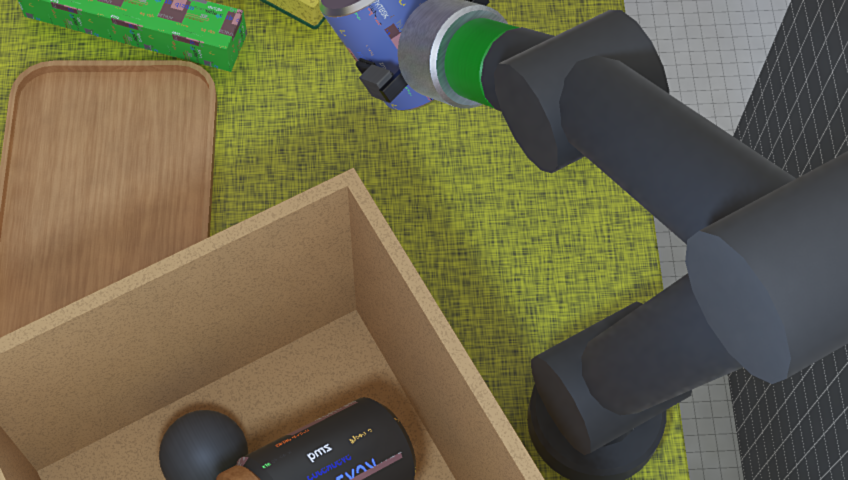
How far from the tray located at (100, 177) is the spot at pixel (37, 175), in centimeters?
~5.4cm

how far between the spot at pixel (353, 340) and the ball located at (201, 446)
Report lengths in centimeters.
~16.7cm

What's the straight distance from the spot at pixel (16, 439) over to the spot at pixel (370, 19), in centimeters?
~40.5cm

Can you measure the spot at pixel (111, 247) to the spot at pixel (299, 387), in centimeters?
~20.2cm

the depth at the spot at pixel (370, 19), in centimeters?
~107.0cm

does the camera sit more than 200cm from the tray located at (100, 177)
No

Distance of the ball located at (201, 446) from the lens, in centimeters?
~103.7cm

